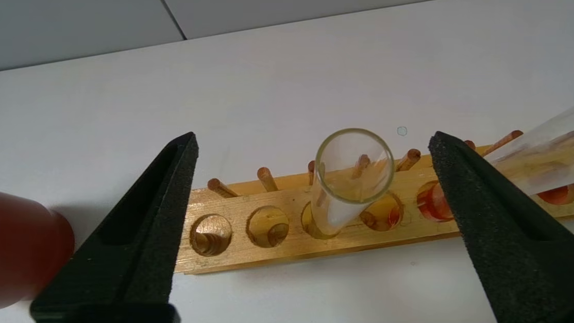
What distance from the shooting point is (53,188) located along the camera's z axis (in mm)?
294

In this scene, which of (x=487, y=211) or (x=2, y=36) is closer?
(x=487, y=211)

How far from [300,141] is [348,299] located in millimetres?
129

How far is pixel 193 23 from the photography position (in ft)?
1.019

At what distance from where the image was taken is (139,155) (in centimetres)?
29.7

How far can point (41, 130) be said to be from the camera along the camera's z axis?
0.315 m

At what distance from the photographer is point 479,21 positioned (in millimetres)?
306

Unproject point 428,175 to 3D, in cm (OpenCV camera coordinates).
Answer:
(7.7, 0.8, 17.8)

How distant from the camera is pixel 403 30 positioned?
311 mm

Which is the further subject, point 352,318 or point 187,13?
point 187,13

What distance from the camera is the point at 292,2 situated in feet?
0.983

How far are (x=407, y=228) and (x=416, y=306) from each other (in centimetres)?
9.9

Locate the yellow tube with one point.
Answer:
(347, 186)

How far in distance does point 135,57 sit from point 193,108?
90 millimetres

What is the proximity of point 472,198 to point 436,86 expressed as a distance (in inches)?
8.86

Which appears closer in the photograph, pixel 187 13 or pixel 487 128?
pixel 487 128

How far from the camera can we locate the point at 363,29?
12.43 inches

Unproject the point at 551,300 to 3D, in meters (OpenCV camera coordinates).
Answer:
(0.052, 0.027, 0.065)
